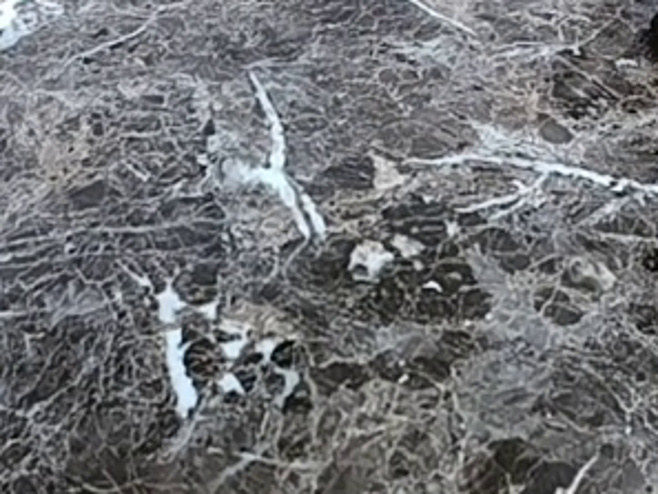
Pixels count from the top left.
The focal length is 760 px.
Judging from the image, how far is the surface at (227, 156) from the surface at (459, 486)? They're about 12.9 cm apart.
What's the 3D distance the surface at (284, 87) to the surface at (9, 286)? 12.1 cm or so.
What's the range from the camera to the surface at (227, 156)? About 25.0 cm from the camera.
